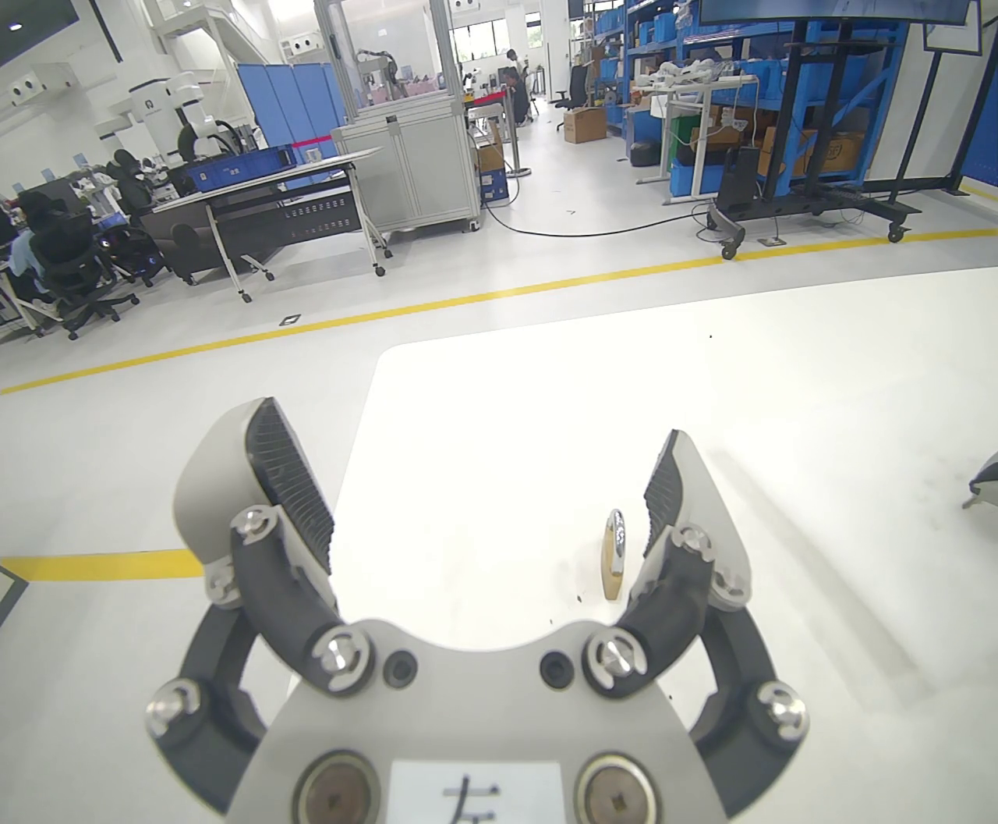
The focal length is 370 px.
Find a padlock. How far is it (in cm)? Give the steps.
Location: (615, 554)
Endpoints: (610, 600), (615, 510)
Apparent size = √((615 - 610)² + (600 - 510)²) = 90 px
Actual size ≈ 6.4 cm
Depth = focal length · actual size / apparent size = 370 · 6.4 / 90 = 26.3 cm
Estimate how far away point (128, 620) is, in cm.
102.6
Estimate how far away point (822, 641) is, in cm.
21.6
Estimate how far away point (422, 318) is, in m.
2.08
